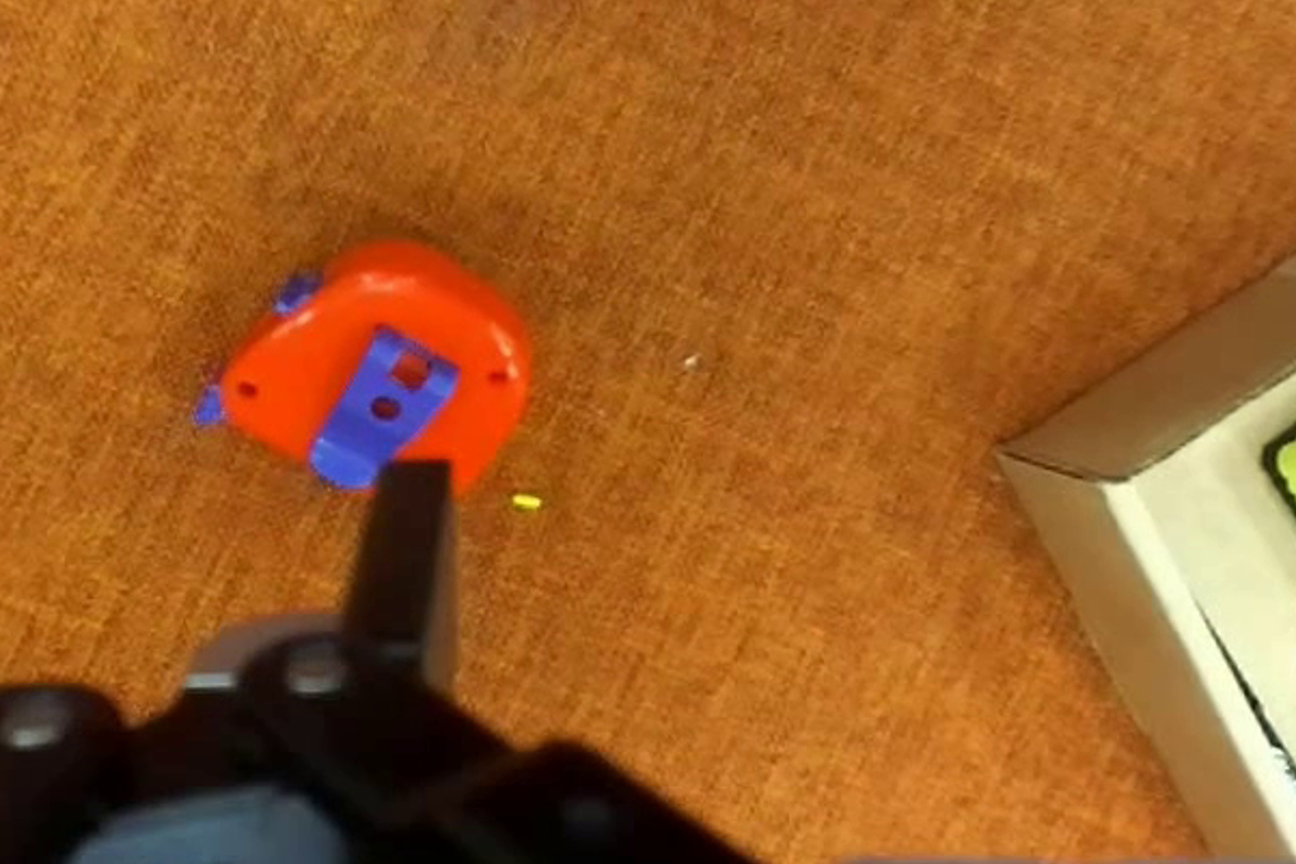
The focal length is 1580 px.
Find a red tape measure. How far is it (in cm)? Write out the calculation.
Pixel: (460, 363)
Edges: (276, 304), (501, 444)
Size in the image = sqrt((501 - 276)**2 + (444 - 304)**2) = 265 px
Actual size ~ 5.6 cm
Distance from the camera = focal length * actual size / size in the image = 1580 * 5.6 / 265 = 33.4 cm
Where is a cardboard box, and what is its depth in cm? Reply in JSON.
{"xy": [1146, 623], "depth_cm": 36.3}
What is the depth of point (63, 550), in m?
0.35
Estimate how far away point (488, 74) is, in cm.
36.3
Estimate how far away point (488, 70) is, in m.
0.36
